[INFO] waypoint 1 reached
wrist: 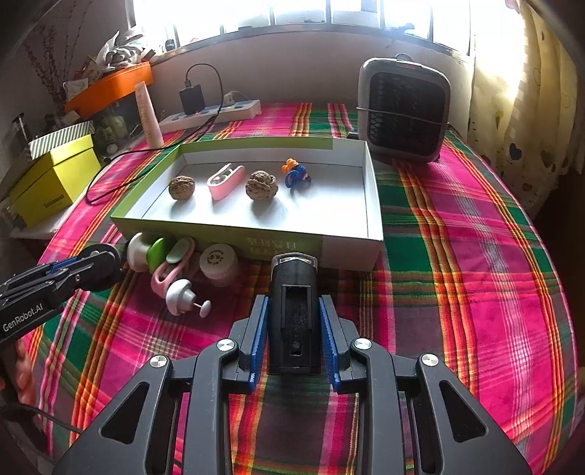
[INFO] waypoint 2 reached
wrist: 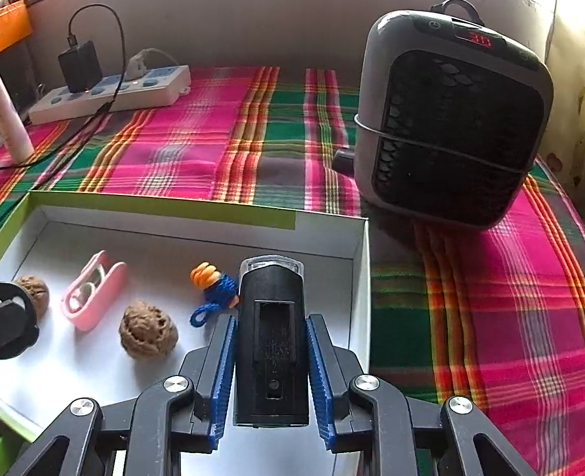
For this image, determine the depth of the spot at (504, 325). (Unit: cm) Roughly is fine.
approximately 16 centimetres
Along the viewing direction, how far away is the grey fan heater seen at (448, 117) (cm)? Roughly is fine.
approximately 14 centimetres
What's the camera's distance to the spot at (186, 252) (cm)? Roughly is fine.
approximately 18 centimetres
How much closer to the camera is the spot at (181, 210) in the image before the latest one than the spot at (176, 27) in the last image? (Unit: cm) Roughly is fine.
17 centimetres
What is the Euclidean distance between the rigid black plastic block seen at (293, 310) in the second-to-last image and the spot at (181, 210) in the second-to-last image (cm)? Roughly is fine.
approximately 17 centimetres
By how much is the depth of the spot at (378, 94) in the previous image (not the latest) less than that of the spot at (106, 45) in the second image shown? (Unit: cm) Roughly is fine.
19 centimetres
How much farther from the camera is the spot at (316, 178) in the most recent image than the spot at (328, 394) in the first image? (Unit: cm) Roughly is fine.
12 centimetres
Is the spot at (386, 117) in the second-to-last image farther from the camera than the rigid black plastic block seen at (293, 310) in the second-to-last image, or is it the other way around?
the spot at (386, 117) in the second-to-last image
